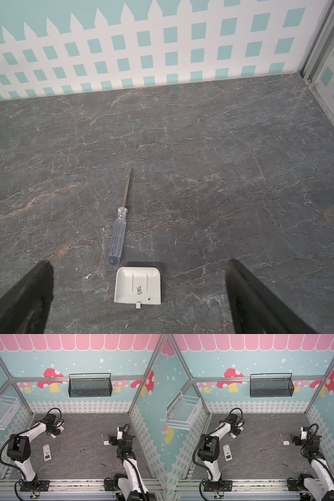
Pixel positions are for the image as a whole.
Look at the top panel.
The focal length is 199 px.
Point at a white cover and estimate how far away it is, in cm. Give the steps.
Position in the image: (137, 286)
Edges: (115, 287), (161, 288)
Span in the image = √((161 - 115)² + (288 - 287)²) = 46 px
Physical span ≈ 5.6 cm
Distance from the camera = focal length × physical span / span in the image = 199 × 5.6 / 46 = 24.2 cm
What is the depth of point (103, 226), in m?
0.300
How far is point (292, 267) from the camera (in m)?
0.230
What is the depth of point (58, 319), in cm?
24.1
